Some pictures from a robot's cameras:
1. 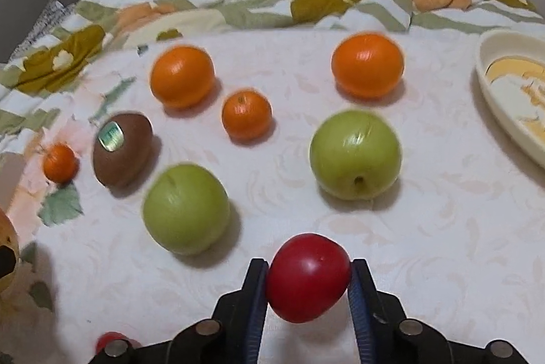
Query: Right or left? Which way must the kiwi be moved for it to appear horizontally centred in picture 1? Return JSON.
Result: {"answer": "right"}
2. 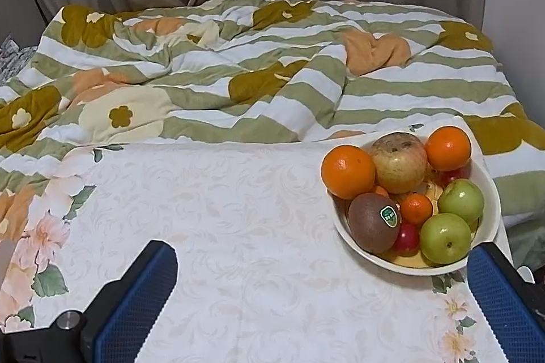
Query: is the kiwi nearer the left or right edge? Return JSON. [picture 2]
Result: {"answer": "right"}
